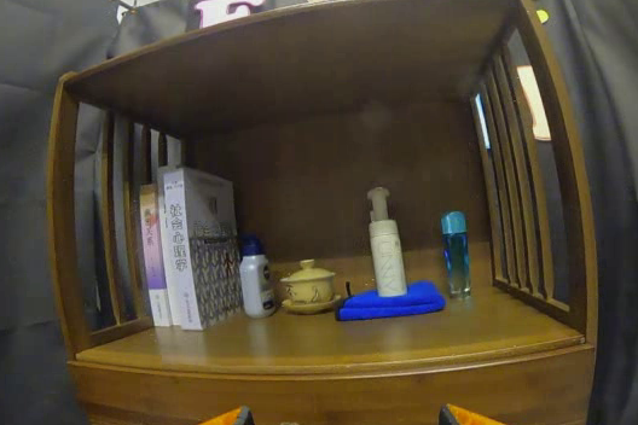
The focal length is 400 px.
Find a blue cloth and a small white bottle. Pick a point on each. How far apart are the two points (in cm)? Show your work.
Blue cloth: at (367, 306), depth: about 50.5 cm
Small white bottle: at (384, 227), depth: about 58.2 cm
Difference in the image plane: about 12.3 cm
Depth difference = 58.2 - 50.5 = 7.7 cm
Total distance = sqrt(difference in the image plane^2 + depth difference^2) = sqrt(12.3^2 + 7.7^2) = 14.5 cm
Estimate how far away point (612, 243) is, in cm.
104.7
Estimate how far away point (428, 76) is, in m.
0.52
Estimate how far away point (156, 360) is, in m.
0.36
